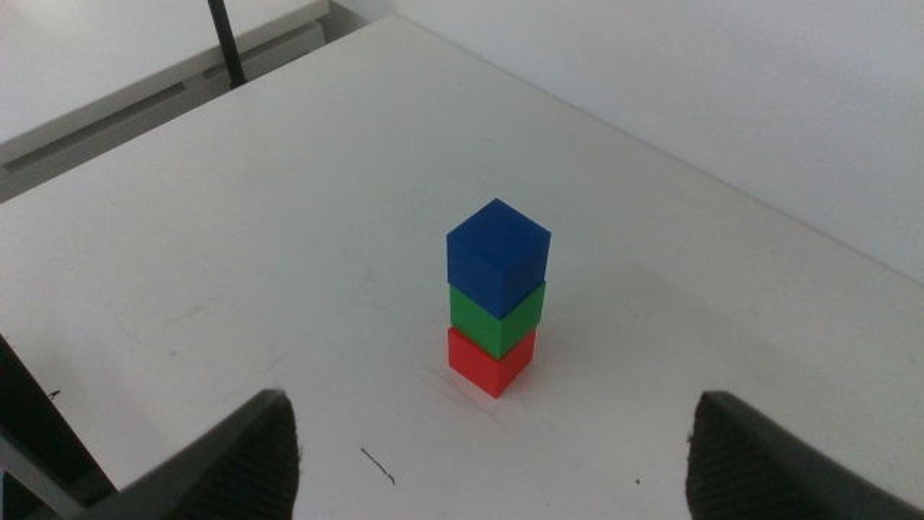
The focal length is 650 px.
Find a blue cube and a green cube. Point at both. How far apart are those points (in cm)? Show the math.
Blue cube: at (498, 243), depth ~ 41.6 cm
Green cube: at (495, 332), depth ~ 45.5 cm
Offset in the image plane ~ 6.2 cm
Depth offset = 45.5 - 41.6 = 3.9 cm
Straight-line distance = sqrt(offset in the image plane**2 + depth offset**2) = sqrt(6.2**2 + 3.9**2) = 7.3 cm
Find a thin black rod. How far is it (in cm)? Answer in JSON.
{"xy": [233, 64], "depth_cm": 82.8}
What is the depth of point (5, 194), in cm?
75.0
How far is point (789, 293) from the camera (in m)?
0.591
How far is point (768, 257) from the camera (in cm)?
61.9
